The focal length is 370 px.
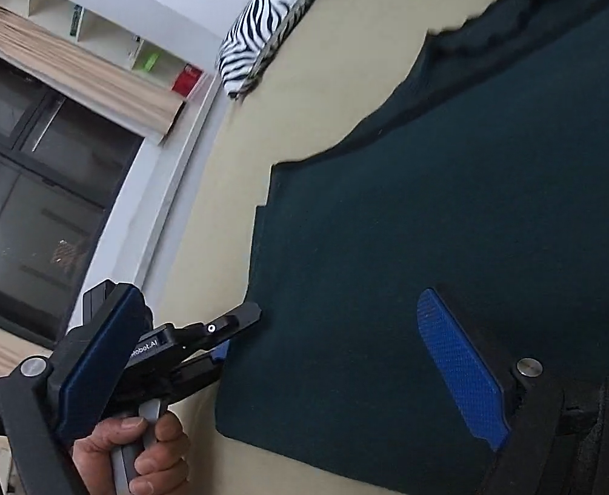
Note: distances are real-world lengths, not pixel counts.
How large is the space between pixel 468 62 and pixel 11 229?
9.128 feet

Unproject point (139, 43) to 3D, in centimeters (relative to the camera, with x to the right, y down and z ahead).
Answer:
(-110.2, -133.3, 204.3)

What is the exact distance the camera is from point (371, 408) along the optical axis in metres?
0.21

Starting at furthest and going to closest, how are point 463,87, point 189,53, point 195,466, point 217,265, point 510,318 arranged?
point 189,53
point 217,265
point 195,466
point 463,87
point 510,318

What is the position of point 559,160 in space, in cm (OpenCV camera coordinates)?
(13.7, -4.0, 16.3)

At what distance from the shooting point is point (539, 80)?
0.18 metres

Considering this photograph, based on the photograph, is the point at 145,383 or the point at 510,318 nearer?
the point at 510,318

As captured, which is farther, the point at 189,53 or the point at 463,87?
the point at 189,53

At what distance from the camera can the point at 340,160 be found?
35.0 centimetres

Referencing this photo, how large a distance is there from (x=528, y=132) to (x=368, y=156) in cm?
15.1

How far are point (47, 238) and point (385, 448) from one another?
265.9 centimetres

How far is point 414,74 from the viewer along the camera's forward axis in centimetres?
29.9

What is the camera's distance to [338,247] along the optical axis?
304 millimetres

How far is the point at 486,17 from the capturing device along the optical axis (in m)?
0.24

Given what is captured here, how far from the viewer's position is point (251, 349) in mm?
345

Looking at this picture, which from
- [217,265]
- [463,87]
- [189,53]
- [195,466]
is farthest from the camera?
[189,53]

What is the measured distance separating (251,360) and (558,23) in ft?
1.22

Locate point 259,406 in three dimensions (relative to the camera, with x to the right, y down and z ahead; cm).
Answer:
(-3.6, 13.8, 30.0)

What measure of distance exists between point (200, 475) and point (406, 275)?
0.31 m

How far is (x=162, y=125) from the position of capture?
2304 mm

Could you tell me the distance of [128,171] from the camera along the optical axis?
240.7 cm

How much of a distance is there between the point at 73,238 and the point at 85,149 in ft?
2.14

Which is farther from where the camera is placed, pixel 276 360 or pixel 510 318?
pixel 276 360
